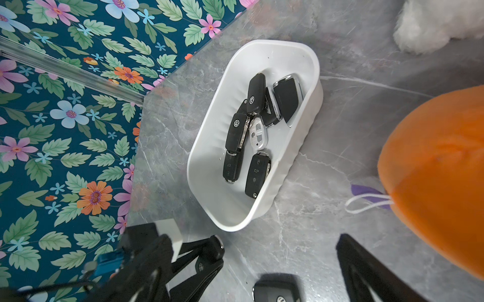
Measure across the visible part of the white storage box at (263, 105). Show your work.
Real size ≈ 24.4 cm
Endpoints: (209, 216), (295, 42)
Size in the image = √((295 - 209)² + (216 - 42)²) = 194 px
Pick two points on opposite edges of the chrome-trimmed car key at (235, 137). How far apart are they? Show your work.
Real size ≈ 6.6 cm
Endpoints: (231, 152), (242, 113)
Size in the image = √((242 - 231)² + (152 - 113)²) = 41 px
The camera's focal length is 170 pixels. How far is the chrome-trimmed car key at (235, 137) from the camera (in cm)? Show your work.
Distance from the camera = focal length · real size / size in the image = 170 · 6.6 / 41 = 27.4 cm
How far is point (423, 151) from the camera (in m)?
0.104
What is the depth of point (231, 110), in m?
0.319
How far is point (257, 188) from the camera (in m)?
0.258
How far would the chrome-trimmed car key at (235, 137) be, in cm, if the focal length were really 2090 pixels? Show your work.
Distance from the camera = focal length · real size / size in the image = 2090 · 6.6 / 41 = 336.4 cm
